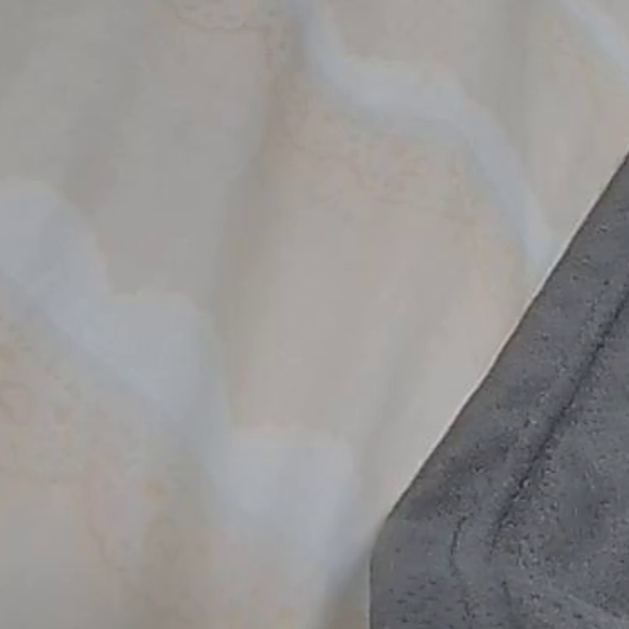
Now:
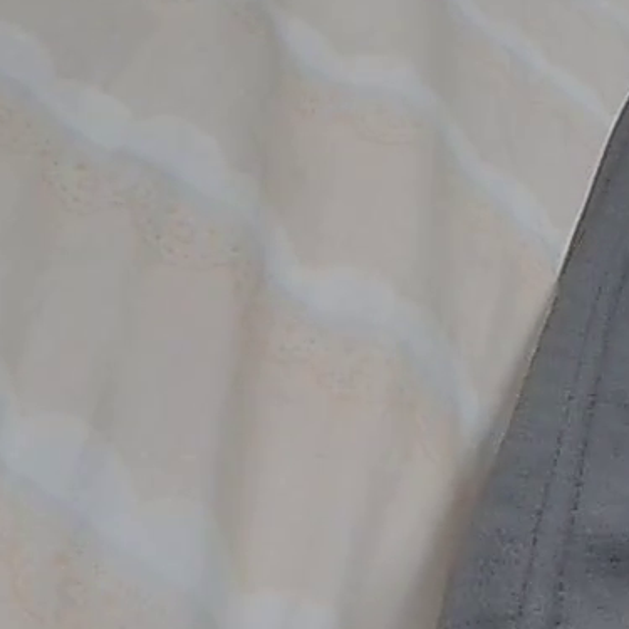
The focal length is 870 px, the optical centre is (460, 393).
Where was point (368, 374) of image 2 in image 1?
[420, 184]
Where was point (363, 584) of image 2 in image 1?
[393, 432]
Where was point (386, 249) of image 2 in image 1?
[453, 50]
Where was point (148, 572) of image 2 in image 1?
[115, 383]
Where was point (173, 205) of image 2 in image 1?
out of view
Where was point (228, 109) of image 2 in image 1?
out of view
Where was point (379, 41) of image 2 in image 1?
out of view
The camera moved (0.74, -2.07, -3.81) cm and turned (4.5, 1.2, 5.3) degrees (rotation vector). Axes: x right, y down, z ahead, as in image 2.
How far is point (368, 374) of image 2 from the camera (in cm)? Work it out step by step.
Match in image 1: (420, 184)
Lens distortion: small
With the camera's turn undone = (420, 184) rotated by (-4.5, -1.2, -5.3) degrees = (387, 260)
Shift in y = 260 − 374 = -114 px
Pixels from centre = 260 − 393 = -133 px
Depth = (focal length × move down − pixels from centre × move ahead) ÷ shift = (870 × (-2.07) − (-133) × (-3.81)) ÷ (-114) = (-1800.9 − 506.73) ÷ (-114) = -2307.63 ÷ (-114) = 20.2 cm
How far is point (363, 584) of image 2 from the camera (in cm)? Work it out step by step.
Match in image 1: (393, 432)
Lens distortion: small
With the camera's turn undone = (393, 432) rotated by (-4.5, -1.2, -5.3) degrees = (381, 508)
Shift in y = 508 − 584 = -76 px
Pixels from centre = 508 − 393 = 115 px
Depth = (focal length × move down − pixels from centre × move ahead) ÷ shift = (870 × (-2.07) − 115 × (-3.81)) ÷ (-76) = (-1800.9 − (-438.15)) ÷ (-76) = -1362.75 ÷ (-76) = 17.9 cm
